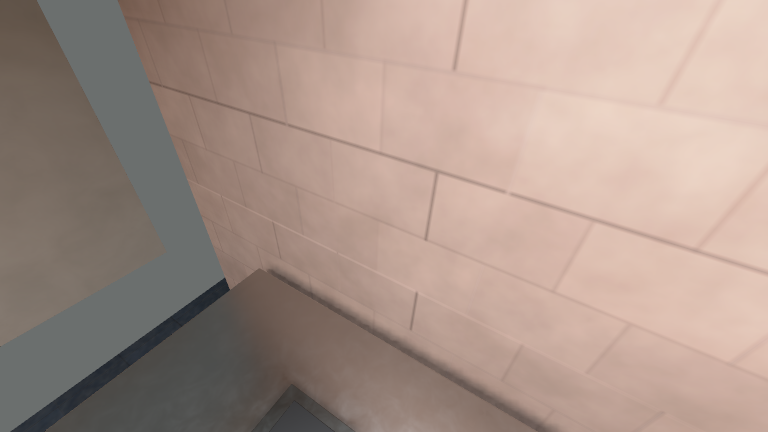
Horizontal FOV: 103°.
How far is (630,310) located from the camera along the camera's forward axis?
597mm

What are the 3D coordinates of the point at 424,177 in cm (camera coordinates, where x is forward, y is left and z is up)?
(69.4, -9.1, 8.7)

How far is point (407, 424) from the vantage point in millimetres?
869

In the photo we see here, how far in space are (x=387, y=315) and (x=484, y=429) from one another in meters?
0.421

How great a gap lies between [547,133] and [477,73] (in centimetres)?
15.7

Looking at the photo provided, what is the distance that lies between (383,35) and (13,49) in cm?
220.1

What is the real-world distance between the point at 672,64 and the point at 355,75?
51.7 centimetres

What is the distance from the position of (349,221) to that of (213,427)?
2.211 feet

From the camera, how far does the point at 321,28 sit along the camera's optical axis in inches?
25.35

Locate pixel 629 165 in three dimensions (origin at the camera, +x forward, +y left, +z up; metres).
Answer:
(0.482, -0.384, 0.079)

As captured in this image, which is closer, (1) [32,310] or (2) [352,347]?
(2) [352,347]

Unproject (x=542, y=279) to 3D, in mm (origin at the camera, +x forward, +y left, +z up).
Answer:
(665, -343, -137)

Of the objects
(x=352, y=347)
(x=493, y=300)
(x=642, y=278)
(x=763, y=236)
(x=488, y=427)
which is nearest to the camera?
(x=763, y=236)

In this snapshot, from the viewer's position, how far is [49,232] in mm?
1942

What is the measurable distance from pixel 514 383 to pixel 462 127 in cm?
74.9

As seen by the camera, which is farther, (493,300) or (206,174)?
(206,174)

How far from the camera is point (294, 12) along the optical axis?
0.659m

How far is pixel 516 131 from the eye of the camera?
54.4cm

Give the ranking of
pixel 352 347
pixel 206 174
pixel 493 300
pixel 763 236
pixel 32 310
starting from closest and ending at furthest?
pixel 763 236, pixel 493 300, pixel 352 347, pixel 206 174, pixel 32 310

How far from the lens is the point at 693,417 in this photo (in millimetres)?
640

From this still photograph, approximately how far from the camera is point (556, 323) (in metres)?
0.703

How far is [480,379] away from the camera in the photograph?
3.149ft

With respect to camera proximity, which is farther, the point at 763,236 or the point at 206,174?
the point at 206,174
